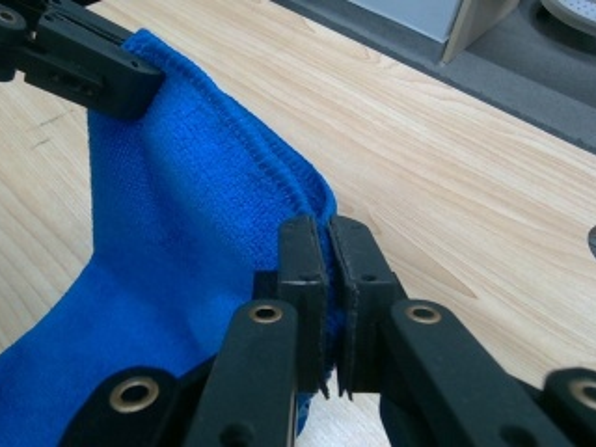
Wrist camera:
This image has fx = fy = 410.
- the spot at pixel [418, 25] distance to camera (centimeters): 138.7
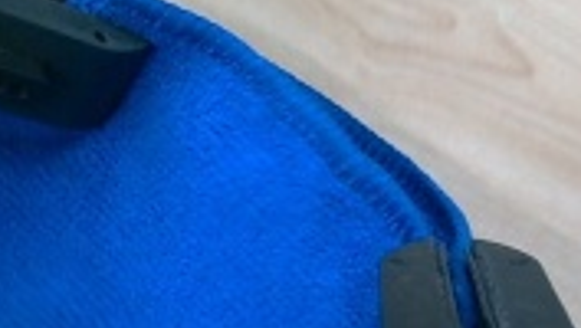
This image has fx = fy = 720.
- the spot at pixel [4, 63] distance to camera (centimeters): 13.9
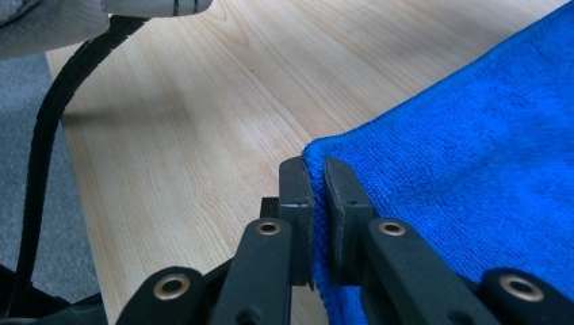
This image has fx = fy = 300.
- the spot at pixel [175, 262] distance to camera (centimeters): 12.8
